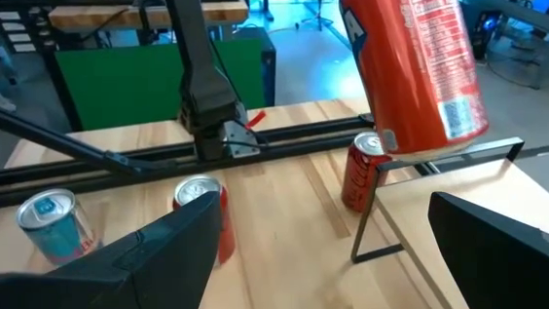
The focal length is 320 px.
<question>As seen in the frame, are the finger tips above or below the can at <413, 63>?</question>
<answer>Below.</answer>
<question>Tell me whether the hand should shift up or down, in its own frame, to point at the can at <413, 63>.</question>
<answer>up</answer>
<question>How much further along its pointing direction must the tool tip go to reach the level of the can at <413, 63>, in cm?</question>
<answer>7.8</answer>
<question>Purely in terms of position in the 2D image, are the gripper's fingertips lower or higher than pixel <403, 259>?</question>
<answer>Higher.</answer>
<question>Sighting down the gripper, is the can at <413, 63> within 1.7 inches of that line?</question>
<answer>No.</answer>
